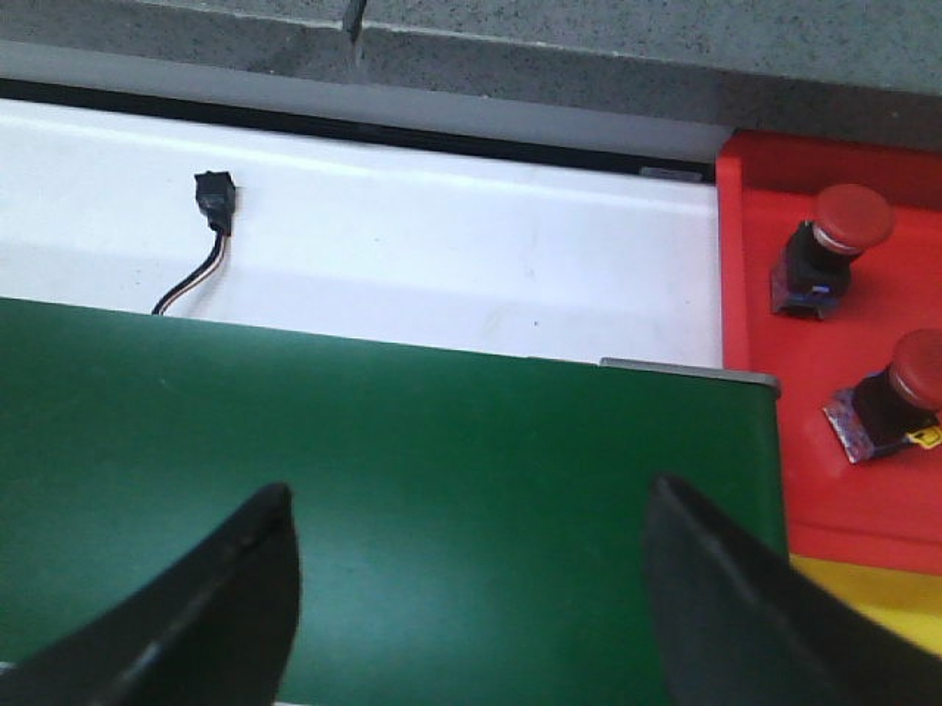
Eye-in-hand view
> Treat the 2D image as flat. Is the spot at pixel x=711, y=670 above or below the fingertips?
Below
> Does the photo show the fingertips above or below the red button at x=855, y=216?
Below
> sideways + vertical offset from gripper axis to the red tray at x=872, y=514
Right: 19.2 centimetres / down: 13.4 centimetres
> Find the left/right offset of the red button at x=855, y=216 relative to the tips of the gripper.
Right: 18.3 centimetres
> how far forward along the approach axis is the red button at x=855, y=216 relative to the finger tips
25.3 centimetres
